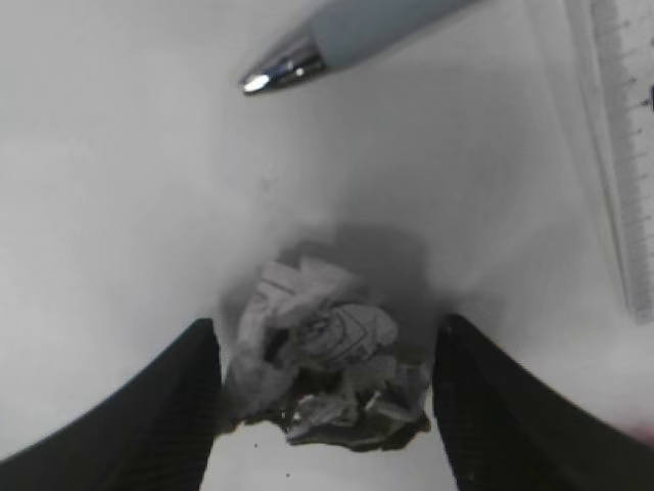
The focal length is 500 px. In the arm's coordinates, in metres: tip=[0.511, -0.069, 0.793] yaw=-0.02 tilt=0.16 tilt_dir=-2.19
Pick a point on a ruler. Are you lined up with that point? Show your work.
Ruler: at (623, 153)
Going straight down, the gripper lands at: (324, 331)
Error right in the picture ≈ 0.057 m
Error up in the picture ≈ 0.047 m
Picture right, in the arm's axes = (cos(yaw), sin(yaw)) = (cos(-0.02), sin(-0.02)) = (1.000, -0.020)
Picture up, in the arm's axes = (-sin(yaw), cos(yaw)) = (0.020, 1.000)
Move = error right * picture right + error up * picture up = 0.057 * (1.000, -0.020) + 0.047 * (0.020, 1.000) = (0.058, 0.046) m
Target = tip + move = (0.511, -0.069) + (0.058, 0.046) = (0.569, -0.023) m
Distance to move = sqrt(0.058^2 + 0.046^2) = 0.074 m
Lined up (within 0.02 m)? 0.074 >= 0.02, so no
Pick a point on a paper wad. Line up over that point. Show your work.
Paper wad: at (325, 369)
Going straight down, the gripper lands at: (324, 331)
Error right in the picture ≈ 0.002 m
Error up in the picture ≈ 0.006 m (measured parallel to the ground, though from here the point appears below the landing spot)
Picture right, in the arm's axes = (cos(yaw), sin(yaw)) = (cos(-0.02), sin(-0.02)) = (1.000, -0.020)
Picture up, in the arm's axes = (-sin(yaw), cos(yaw)) = (0.020, 1.000)
Move = error right * picture right + error up * picture up = 0.002 * (1.000, -0.020) + 0.006 * (0.020, 1.000) = (0.002, 0.006) m
Target = tip + move = (0.511, -0.069) + (0.002, 0.006) = (0.513, -0.063) m
Distance to move = sqrt(0.002^2 + 0.006^2) = 0.006 m
Already lined up (within 0.02 m)? 0.006 < 0.02, so yes
